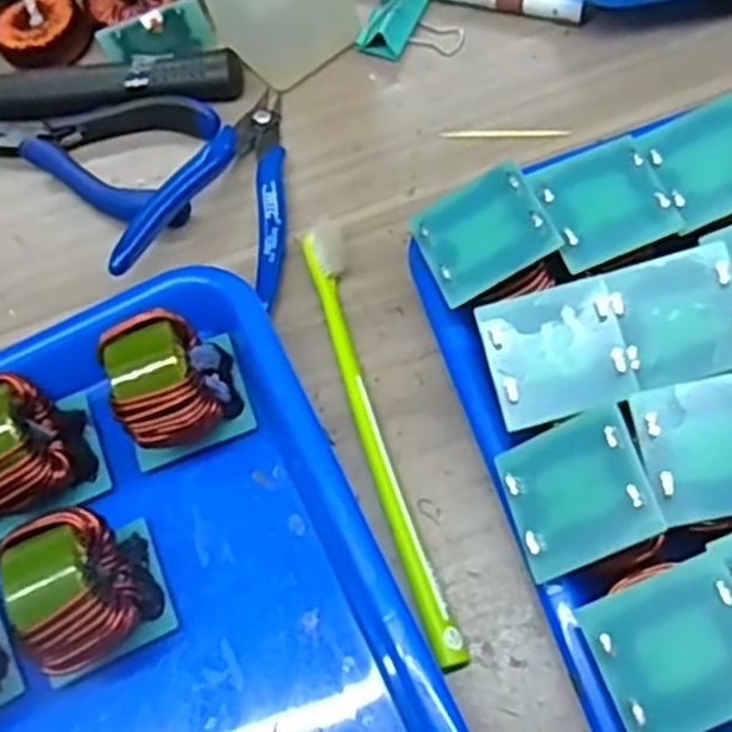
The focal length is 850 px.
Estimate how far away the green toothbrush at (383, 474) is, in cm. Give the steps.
Edges: (316, 226), (451, 671)
True size parallel to the image plane ≈ 18.0 cm
Apparent size = sqrt((451 - 316)^2 + (671 - 226)^2) = 465 px
Depth = focal length * true size / apparent size = 850 * 18.0 / 465 = 32.9 cm
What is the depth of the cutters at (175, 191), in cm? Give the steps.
Edges: (267, 91), (269, 312)
True size parallel to the image plane ≈ 9.8 cm
Apparent size = sqrt((269 - 267)^2 + (312 - 91)^2) = 221 px
Depth = focal length * true size / apparent size = 850 * 9.8 / 221 = 37.7 cm
